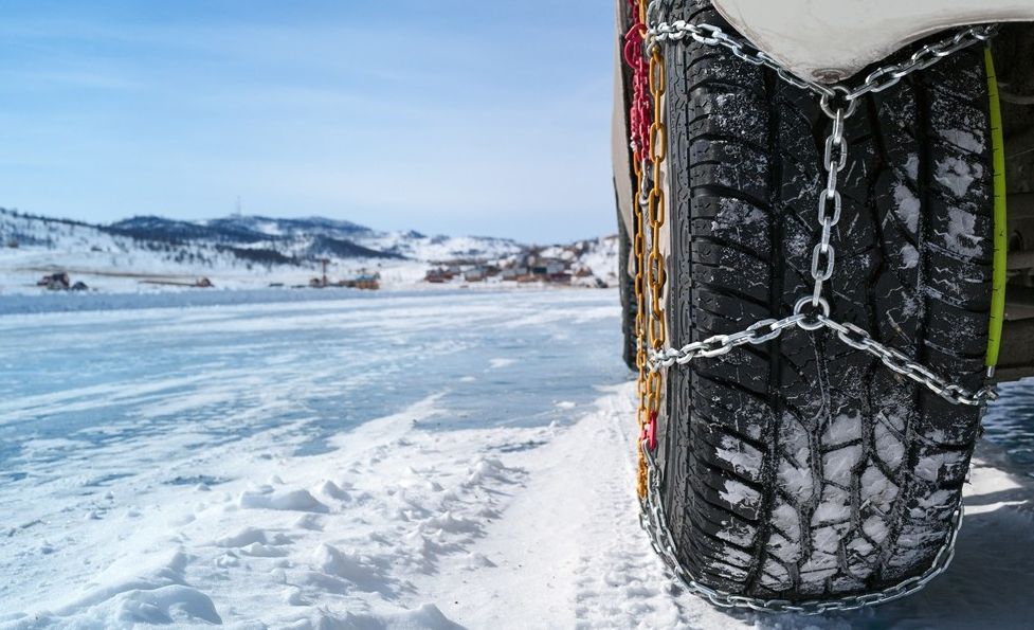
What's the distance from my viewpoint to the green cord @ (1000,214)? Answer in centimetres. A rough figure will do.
That's 65 cm.
